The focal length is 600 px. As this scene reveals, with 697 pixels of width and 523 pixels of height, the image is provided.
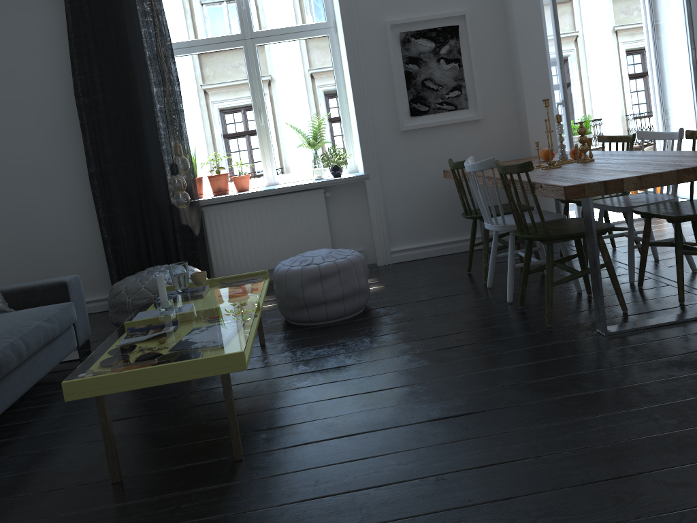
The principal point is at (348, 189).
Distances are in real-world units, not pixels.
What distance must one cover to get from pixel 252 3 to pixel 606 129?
35.0ft

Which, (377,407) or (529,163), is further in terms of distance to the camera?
(529,163)

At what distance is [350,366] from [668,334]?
1.42 metres

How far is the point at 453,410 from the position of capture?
7.27ft

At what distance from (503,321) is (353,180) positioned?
2073 millimetres

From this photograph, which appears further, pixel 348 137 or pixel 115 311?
pixel 348 137

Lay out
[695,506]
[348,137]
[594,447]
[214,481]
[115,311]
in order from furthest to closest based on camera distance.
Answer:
[348,137] > [115,311] > [214,481] > [594,447] > [695,506]

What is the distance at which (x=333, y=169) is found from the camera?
503 cm

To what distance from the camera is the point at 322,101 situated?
17.5 feet

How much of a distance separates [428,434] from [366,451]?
0.23 m

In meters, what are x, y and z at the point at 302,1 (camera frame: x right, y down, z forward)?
(-0.40, -1.66, 5.27)

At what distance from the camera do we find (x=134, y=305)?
3.85 m

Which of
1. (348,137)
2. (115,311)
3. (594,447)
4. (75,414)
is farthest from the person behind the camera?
(348,137)

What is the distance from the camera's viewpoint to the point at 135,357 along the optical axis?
29.9 feet

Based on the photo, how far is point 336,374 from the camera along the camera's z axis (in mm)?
2743

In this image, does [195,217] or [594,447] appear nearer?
[594,447]

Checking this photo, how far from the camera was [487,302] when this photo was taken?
3.50m

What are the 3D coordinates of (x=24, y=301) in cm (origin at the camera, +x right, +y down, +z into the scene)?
(-191, 65, 353)

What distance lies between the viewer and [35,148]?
4711 millimetres

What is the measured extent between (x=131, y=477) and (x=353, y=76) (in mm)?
3446

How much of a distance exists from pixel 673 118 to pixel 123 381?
1599cm

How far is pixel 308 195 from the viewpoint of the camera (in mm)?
4919

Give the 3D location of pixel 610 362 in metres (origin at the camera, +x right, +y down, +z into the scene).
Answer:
(1.06, 0.70, 2.43)
